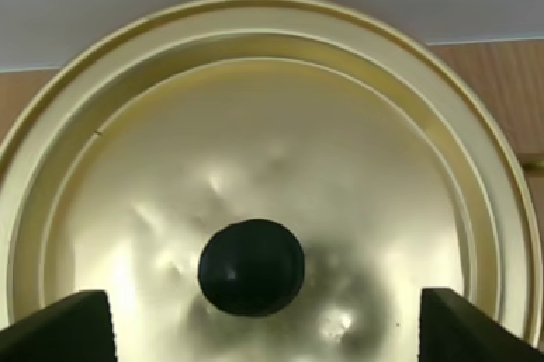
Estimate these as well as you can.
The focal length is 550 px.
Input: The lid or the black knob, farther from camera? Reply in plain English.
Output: The lid is further.
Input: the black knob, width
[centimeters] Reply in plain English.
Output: Something like 3.0cm.
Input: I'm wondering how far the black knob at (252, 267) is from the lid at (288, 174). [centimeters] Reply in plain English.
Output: That's roughly 3.5cm.
